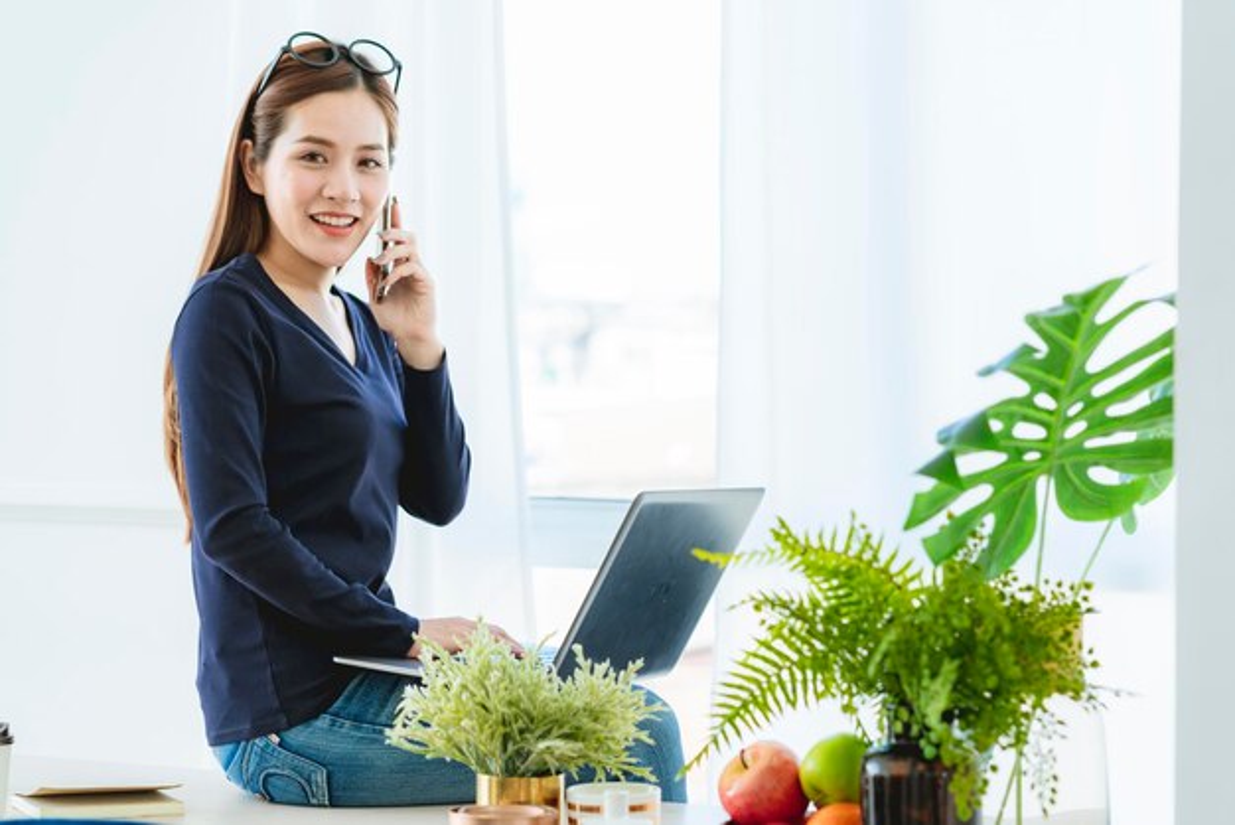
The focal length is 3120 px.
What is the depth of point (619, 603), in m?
2.60
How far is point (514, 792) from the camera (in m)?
2.33
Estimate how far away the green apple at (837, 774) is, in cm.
225.4
